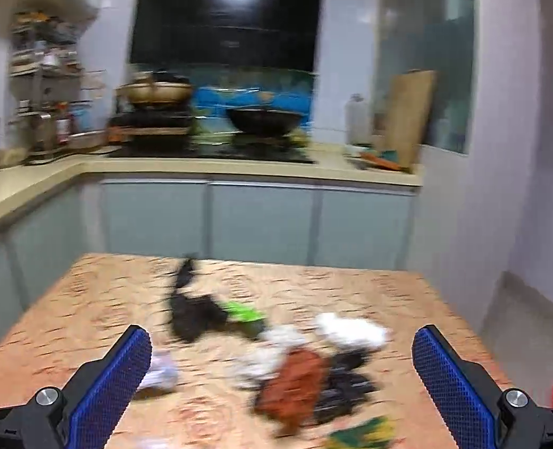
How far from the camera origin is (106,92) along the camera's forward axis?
1.30 meters

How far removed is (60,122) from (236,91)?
80.6cm

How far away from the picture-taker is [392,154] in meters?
1.20

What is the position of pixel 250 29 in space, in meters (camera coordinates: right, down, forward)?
(-0.116, -0.860, 1.249)

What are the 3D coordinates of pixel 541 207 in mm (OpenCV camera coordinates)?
(1863, -146, 1732)

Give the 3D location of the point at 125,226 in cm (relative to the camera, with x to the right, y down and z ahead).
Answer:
(-50.4, 0.3, 100.9)

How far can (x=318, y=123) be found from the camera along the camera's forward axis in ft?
5.08

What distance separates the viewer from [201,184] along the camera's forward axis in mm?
1007

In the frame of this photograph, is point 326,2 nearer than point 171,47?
No

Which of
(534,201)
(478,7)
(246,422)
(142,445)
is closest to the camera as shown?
(142,445)

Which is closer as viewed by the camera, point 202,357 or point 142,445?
point 142,445

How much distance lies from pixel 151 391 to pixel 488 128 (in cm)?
104.0

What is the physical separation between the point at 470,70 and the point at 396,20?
2.115ft

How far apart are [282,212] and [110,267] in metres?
0.66

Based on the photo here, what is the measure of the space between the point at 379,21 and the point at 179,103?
1.09 meters

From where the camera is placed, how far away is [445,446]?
0.744 ft

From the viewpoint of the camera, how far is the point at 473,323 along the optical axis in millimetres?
1075

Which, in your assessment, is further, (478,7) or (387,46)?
(387,46)

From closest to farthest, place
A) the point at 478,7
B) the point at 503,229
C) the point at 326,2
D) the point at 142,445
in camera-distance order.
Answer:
the point at 142,445 → the point at 478,7 → the point at 503,229 → the point at 326,2

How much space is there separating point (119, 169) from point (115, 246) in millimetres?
271

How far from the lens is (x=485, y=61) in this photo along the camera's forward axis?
73.5cm

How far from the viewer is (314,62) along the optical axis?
4.428 ft

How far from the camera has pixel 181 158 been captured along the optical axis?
101.0 cm
